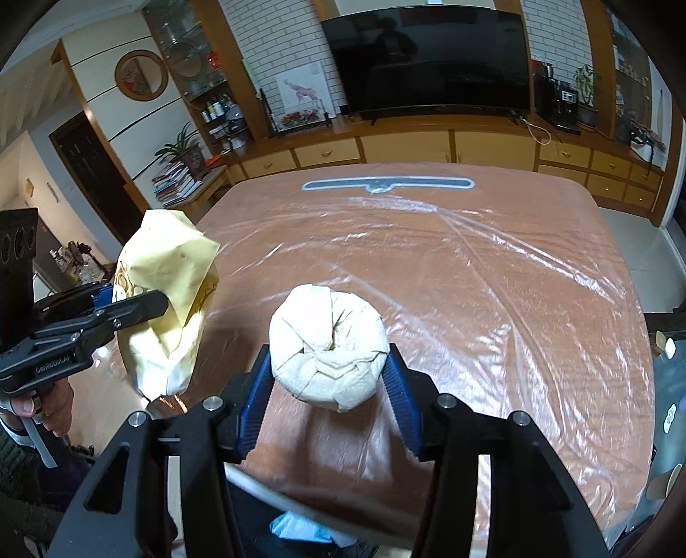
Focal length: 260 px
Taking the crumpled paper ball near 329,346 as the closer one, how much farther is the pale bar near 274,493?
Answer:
1.1 inches
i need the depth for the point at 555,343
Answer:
6.2 inches
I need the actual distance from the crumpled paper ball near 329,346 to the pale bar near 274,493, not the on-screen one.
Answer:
4.9 inches
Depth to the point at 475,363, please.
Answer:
6.9 inches
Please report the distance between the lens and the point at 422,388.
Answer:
3.5 inches
